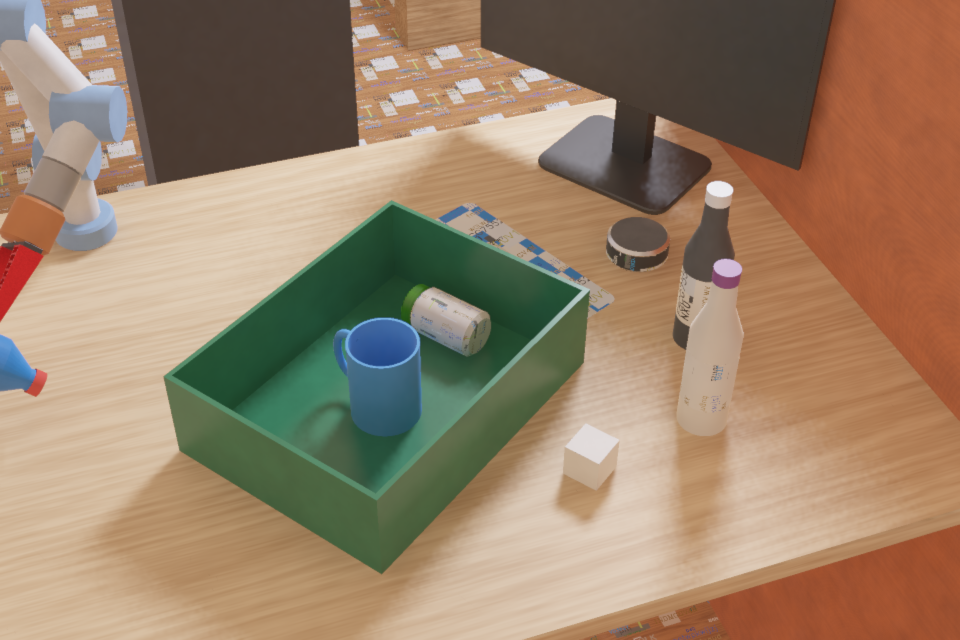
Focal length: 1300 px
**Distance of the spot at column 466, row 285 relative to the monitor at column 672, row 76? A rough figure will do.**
0.4 m

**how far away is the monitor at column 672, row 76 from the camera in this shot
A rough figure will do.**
1.8 m

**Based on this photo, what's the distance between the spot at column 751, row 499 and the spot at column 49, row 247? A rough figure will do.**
0.8 m

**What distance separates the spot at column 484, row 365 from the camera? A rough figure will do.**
1.6 m

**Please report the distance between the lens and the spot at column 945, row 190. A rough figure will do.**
1.5 m

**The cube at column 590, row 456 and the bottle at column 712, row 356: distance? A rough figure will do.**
0.2 m

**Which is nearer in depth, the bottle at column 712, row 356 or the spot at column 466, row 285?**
the bottle at column 712, row 356

